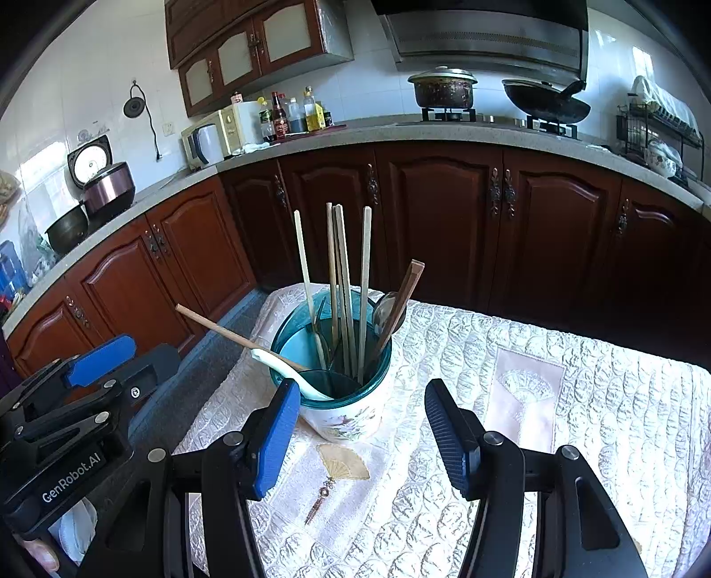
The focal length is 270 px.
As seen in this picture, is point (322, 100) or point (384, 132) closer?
point (384, 132)

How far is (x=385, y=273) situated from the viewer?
3.505 feet

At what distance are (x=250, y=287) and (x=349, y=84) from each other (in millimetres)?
1240

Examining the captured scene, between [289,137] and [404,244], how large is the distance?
30.28 inches

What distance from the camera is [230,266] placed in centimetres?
128.9

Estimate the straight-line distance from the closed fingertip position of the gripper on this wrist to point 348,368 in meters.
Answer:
0.168

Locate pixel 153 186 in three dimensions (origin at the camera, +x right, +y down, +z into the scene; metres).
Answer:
(-1.146, -0.733, 1.104)

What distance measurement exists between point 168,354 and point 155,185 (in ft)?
5.367

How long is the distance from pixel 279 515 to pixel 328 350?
198mm

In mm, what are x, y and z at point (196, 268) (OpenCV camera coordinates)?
(-740, -222, 1095)

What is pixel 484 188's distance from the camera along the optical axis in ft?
2.257

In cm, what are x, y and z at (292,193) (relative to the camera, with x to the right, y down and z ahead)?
(-25.5, -48.8, 98.6)

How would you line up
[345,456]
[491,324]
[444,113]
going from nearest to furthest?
[345,456] < [491,324] < [444,113]

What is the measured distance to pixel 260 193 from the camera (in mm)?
1046

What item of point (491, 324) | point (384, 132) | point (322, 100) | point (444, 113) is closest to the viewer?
point (491, 324)

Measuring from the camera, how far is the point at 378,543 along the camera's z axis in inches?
8.02

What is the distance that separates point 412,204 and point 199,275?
0.975 m

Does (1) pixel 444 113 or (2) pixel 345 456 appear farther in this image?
(1) pixel 444 113

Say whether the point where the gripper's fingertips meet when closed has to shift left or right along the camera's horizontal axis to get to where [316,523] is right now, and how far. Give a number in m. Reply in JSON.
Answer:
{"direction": "left", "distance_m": 0.044}

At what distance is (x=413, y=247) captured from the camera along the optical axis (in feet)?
3.077

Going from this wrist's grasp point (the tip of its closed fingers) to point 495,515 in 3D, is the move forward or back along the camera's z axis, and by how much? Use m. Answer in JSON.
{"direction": "back", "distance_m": 0.083}

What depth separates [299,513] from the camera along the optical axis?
0.776 ft

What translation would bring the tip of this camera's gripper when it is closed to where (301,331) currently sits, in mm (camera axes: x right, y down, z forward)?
(-61, -21, 166)

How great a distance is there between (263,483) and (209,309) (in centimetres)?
135.3

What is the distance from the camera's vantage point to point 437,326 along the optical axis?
1.184 feet

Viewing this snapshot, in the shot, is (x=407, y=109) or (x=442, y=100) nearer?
(x=442, y=100)

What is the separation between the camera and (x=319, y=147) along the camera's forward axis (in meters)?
0.802
